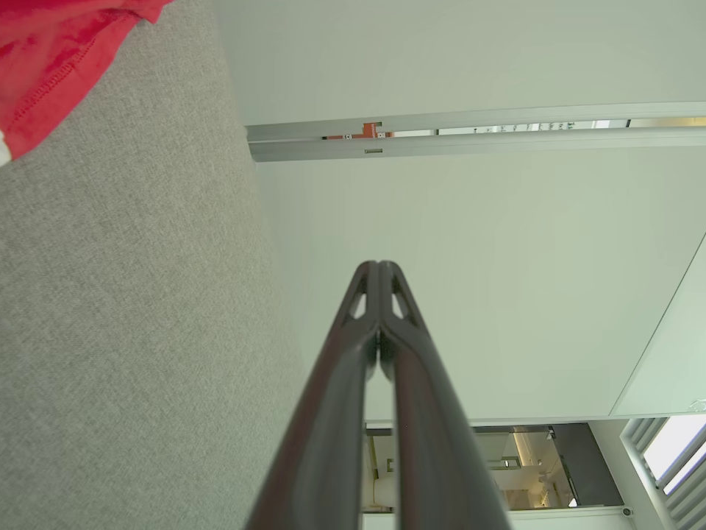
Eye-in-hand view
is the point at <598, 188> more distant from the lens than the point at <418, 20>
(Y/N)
Y
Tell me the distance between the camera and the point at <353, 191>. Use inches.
Roughly 29.8in from the viewpoint.
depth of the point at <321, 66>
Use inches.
That's 24.5in.
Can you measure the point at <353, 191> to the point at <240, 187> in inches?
~17.0in
